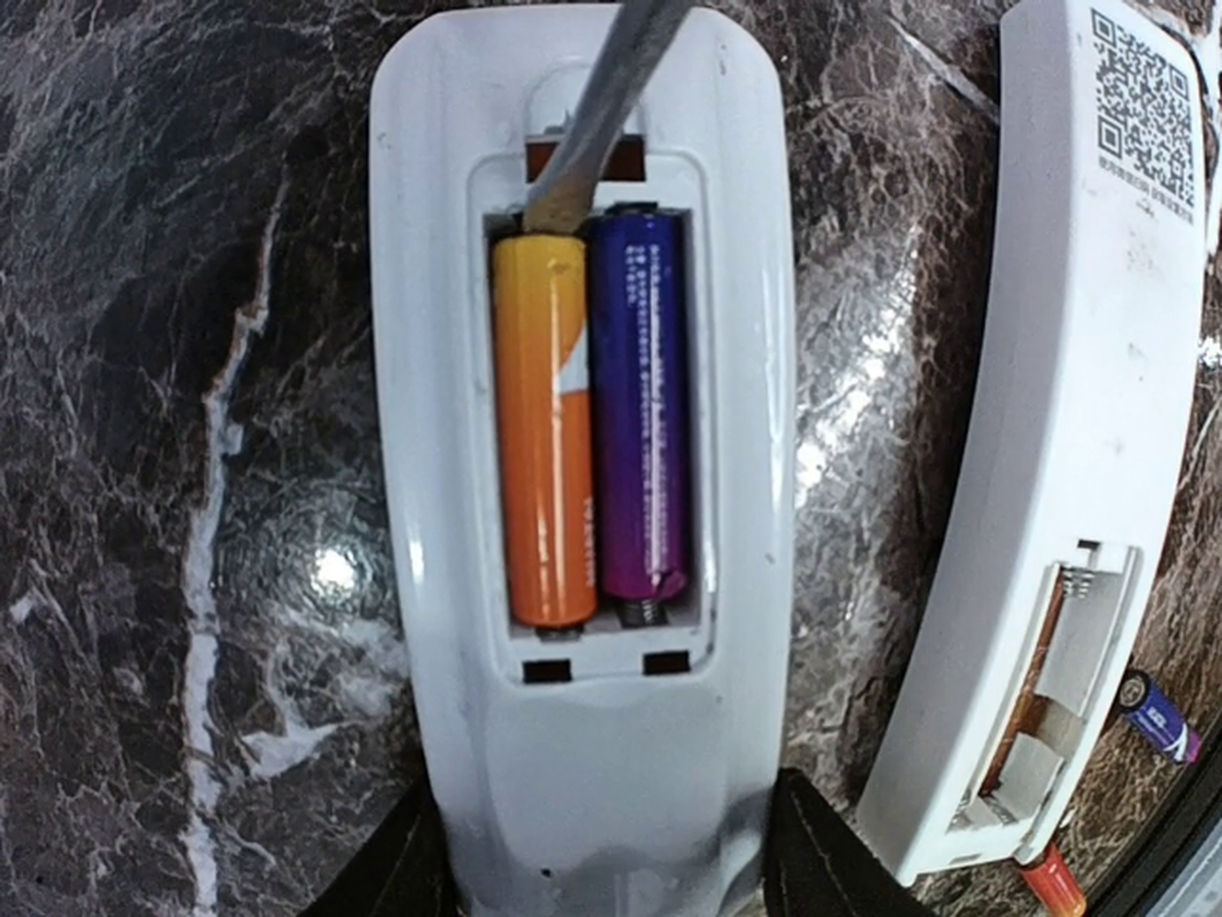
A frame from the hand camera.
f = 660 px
Q: How long is the orange-red battery at (537, 268)? Answer in a sentence.
A: That's around 0.042 metres.
Q: What is the depth value of the orange-red battery at (537, 268)? Tell me briefly.
A: About 0.065 metres from the camera.
